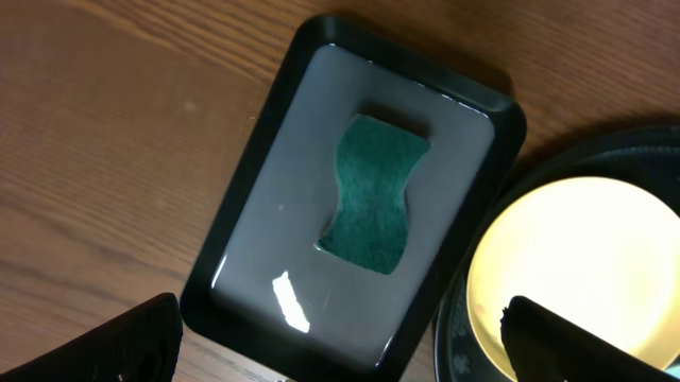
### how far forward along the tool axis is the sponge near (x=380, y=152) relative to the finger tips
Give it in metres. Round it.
0.18 m ahead.

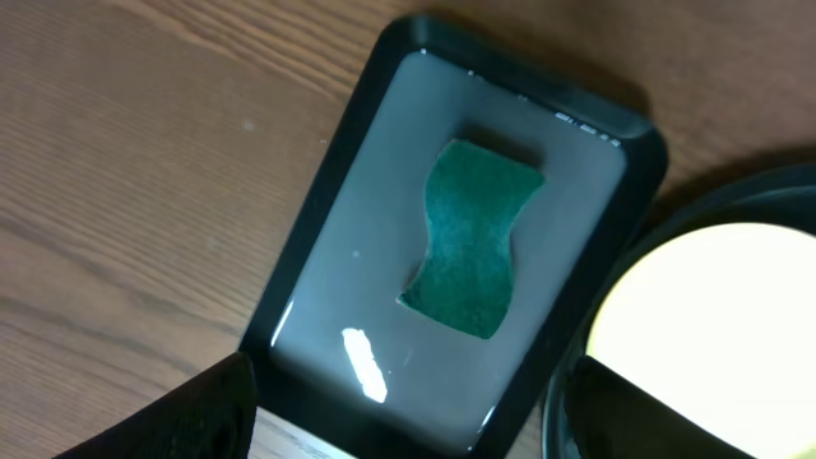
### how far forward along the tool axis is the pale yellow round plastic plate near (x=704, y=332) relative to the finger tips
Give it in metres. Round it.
0.15 m ahead.

